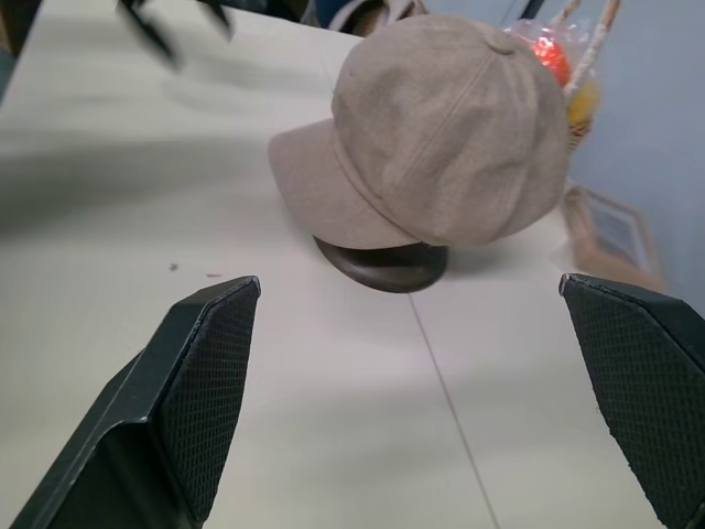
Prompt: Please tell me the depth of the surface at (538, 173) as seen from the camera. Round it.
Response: It's about 31 centimeters away.

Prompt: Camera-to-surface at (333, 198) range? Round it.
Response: About 35 centimeters from the camera.

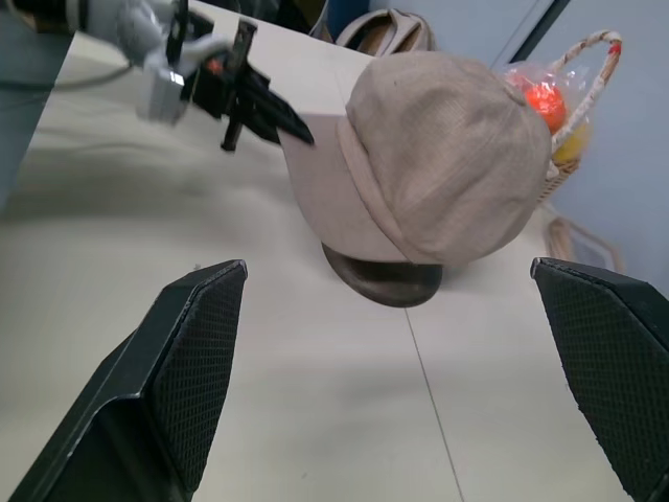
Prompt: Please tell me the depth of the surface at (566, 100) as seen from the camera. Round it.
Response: It's about 57 centimeters away.

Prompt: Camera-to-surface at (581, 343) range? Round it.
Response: About 8 centimeters from the camera.

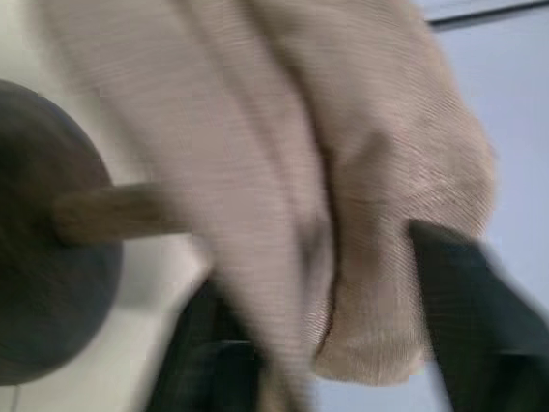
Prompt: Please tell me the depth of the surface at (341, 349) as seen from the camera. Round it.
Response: It's about 12 centimeters away.

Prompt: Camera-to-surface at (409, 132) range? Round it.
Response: About 11 centimeters from the camera.

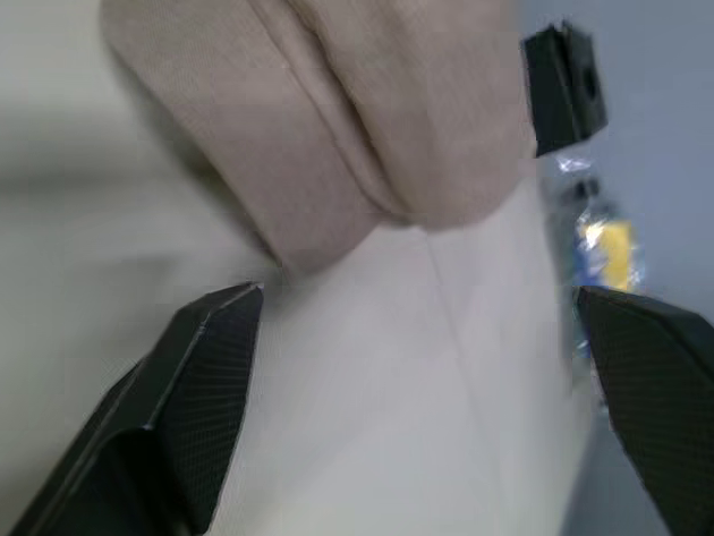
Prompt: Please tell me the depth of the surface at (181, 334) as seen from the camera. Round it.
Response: It's about 7 centimeters away.

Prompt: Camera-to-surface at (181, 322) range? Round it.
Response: About 7 centimeters from the camera.

